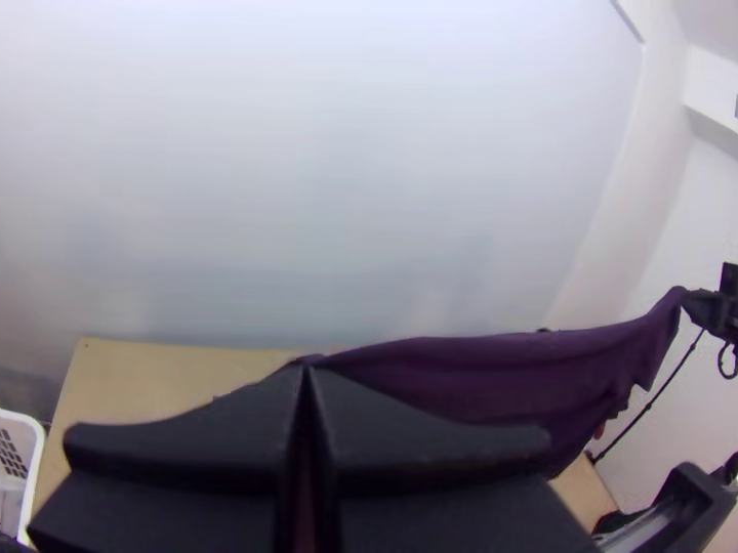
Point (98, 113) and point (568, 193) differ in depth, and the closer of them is point (98, 113).
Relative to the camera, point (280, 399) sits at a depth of 67 mm.
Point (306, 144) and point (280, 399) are 574 mm apart.
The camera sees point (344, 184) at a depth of 640 mm.
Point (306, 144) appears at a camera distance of 575 mm.
